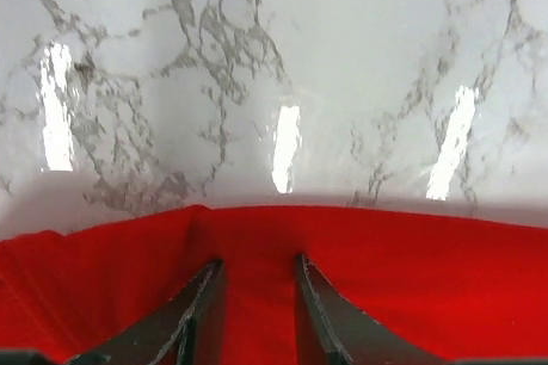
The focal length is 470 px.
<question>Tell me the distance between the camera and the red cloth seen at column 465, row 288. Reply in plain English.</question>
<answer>0.158 m from the camera.</answer>
